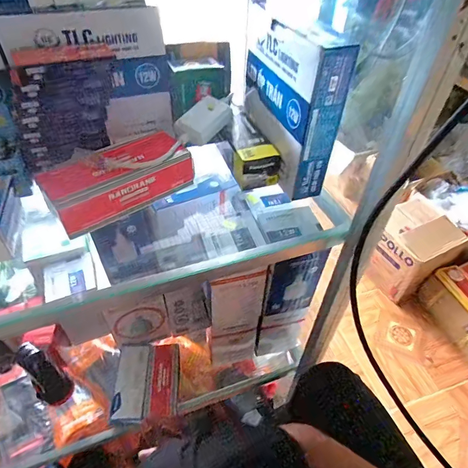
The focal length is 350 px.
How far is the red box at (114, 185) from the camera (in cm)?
42.1
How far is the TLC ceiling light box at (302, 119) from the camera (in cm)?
43.8
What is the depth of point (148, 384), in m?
0.600
